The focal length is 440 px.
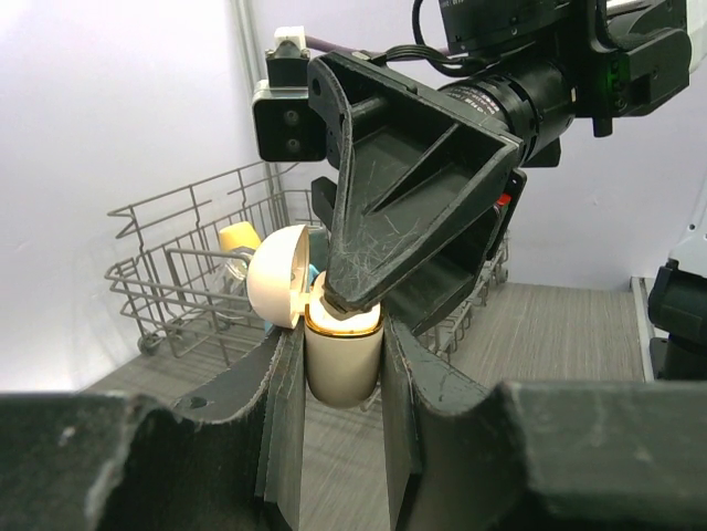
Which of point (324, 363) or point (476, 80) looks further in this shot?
point (476, 80)

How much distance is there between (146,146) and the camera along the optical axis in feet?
2.370

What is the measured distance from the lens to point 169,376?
62.8cm

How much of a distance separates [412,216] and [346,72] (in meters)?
0.078

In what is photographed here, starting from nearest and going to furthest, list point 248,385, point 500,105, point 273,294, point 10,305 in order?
point 248,385 < point 273,294 < point 500,105 < point 10,305

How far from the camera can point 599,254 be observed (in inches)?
29.31

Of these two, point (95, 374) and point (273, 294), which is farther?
point (95, 374)

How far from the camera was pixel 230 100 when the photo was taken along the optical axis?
2.866 ft

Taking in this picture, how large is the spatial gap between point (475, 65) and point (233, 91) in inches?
30.11

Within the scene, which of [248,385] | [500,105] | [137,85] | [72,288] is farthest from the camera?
[137,85]

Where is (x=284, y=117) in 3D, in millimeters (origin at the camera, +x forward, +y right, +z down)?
(239, -39, -83)

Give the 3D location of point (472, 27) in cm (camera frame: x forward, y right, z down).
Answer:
(21.2, 5.8, -11.9)

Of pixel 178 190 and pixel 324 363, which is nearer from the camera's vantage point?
pixel 324 363

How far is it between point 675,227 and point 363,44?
610mm

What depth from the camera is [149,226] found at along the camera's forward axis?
0.727m

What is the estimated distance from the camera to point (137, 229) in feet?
2.243

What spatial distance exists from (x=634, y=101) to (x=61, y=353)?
0.744 m

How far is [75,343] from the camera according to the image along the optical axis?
652mm

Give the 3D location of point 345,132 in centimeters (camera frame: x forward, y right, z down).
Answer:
(16.3, -0.4, -5.1)

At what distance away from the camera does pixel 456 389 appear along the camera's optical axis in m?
0.080

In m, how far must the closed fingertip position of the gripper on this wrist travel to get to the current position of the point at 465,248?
0.073

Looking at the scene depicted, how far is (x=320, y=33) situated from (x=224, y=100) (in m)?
0.227

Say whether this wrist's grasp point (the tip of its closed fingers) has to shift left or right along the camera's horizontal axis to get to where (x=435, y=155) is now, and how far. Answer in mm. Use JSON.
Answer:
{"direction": "right", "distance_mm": 32}

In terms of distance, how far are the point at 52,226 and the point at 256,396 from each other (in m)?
0.680

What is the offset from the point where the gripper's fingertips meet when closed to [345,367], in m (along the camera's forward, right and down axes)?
(-0.031, 0.001, 0.009)

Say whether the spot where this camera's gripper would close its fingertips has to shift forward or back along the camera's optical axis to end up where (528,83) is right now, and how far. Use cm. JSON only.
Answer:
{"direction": "forward", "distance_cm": 6.5}

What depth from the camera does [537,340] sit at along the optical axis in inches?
23.76
